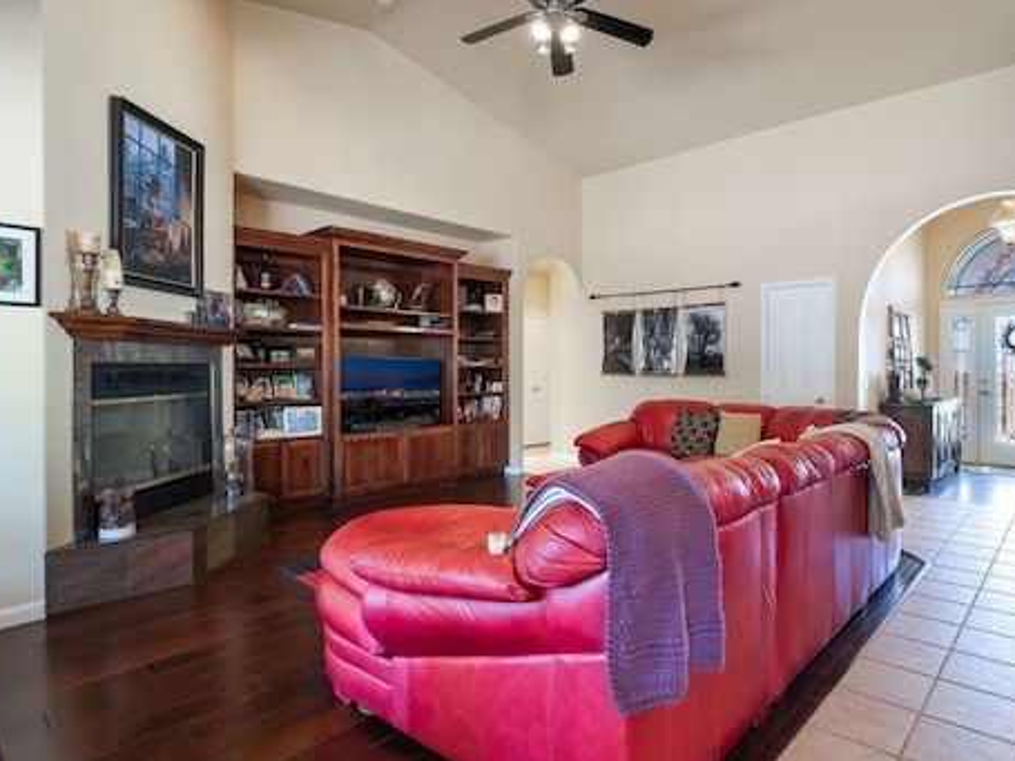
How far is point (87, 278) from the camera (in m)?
3.203
